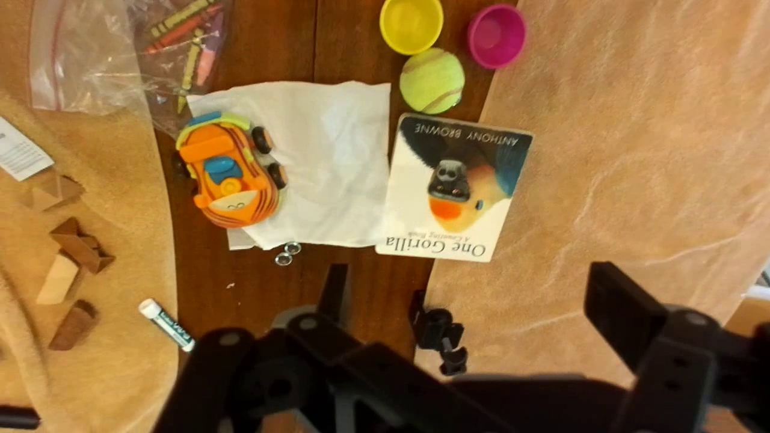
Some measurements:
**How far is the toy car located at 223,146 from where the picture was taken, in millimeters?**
427

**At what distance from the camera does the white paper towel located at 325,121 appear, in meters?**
0.474

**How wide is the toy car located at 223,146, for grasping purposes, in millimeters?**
81

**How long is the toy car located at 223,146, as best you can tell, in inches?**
4.8

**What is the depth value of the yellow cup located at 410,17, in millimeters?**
429

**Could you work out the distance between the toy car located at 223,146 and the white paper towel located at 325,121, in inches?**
4.3

